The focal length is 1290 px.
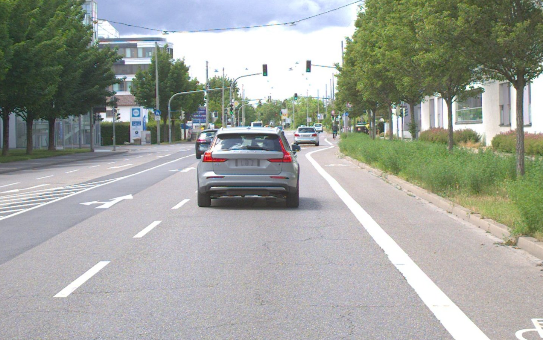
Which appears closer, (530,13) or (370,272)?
(370,272)

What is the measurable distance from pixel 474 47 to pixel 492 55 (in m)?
0.44

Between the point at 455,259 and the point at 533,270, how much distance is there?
3.98 ft

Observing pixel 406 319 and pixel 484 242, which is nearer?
pixel 406 319

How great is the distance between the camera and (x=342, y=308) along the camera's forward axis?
418 inches

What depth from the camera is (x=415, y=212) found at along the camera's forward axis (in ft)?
70.6

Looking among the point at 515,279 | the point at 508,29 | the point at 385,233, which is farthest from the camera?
the point at 508,29

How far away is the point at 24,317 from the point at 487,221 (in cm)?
1091

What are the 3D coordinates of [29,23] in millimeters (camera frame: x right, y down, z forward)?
(-12862, -7734, 68484)

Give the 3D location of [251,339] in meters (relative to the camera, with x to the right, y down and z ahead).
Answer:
(-0.14, 1.18, 9.07)

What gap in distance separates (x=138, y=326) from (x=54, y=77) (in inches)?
2593

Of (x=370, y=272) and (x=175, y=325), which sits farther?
(x=370, y=272)

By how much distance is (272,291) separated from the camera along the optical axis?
11.7 m

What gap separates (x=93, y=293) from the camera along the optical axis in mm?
11569

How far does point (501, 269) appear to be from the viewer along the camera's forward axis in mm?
13449

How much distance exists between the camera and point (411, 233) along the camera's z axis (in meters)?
17.6

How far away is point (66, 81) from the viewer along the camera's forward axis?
73.7 metres

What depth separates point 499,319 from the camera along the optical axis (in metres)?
9.97

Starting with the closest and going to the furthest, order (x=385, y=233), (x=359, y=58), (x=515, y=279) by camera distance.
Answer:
(x=515, y=279) < (x=385, y=233) < (x=359, y=58)

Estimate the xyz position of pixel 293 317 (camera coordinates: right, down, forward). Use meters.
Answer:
(0.17, 1.15, 10.18)

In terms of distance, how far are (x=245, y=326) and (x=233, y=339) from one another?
2.02 feet

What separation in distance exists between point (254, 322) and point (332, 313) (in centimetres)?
72

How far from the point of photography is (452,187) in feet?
85.9
